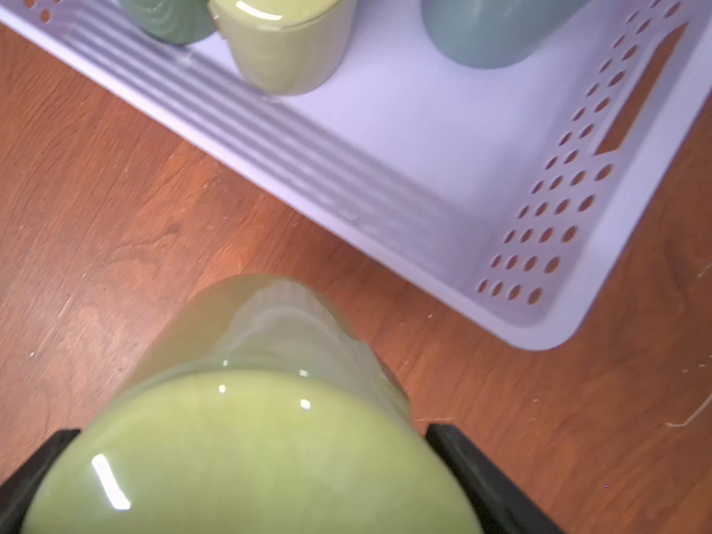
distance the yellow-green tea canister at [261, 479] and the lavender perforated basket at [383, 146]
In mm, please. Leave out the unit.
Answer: 219
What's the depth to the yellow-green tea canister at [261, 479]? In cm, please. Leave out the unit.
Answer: 6.0
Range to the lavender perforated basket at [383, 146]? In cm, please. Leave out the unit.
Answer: 25.3
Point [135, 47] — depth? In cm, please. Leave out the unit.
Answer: 23.0
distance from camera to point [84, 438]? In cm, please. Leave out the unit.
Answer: 5.7
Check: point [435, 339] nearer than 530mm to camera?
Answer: yes
